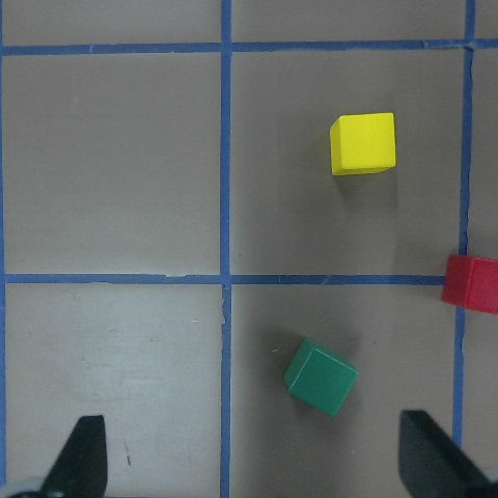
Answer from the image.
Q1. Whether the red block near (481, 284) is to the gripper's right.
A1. Yes.

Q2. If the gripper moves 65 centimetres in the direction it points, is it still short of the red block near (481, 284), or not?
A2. No.

